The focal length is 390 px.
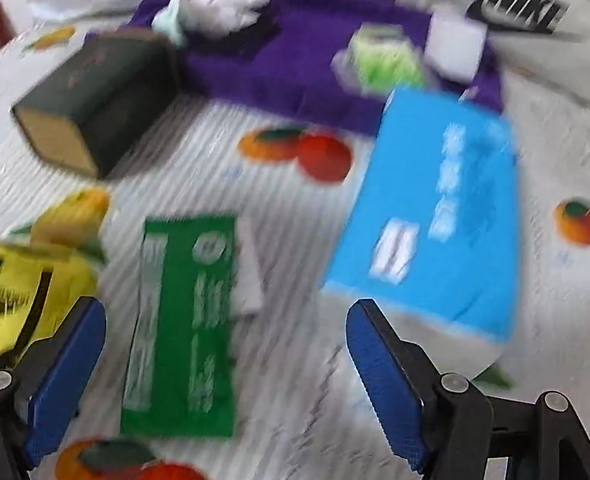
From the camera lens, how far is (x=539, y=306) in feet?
0.684

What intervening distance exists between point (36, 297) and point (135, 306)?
0.058 metres

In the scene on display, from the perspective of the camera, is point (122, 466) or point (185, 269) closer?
point (122, 466)

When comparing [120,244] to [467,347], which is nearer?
[467,347]

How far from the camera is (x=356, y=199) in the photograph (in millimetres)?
183

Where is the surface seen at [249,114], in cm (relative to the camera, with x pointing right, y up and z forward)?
(-3.5, 10.1, 30.0)

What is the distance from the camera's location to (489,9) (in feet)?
1.080

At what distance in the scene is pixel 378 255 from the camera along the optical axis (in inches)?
6.36

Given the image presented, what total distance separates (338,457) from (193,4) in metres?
0.366

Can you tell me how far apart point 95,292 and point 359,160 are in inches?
7.83

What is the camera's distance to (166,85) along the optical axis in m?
0.286

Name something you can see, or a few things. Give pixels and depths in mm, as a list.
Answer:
- purple towel [312, 58]: 346 mm
- blue tissue pack [432, 214]: 172 mm
- small yellow bag [11, 295]: 180 mm
- grey Nike pouch [521, 0]: 308 mm
- dark green box [92, 99]: 217 mm
- green packet [183, 321]: 189 mm

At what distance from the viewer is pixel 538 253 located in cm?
23.0

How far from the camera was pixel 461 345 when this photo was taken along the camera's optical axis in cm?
15.3

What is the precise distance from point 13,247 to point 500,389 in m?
0.300

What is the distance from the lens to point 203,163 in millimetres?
268

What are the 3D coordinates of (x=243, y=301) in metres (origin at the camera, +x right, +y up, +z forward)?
(-0.026, -0.032, 0.200)

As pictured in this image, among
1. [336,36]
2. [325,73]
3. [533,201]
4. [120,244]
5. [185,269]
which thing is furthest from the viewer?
[336,36]
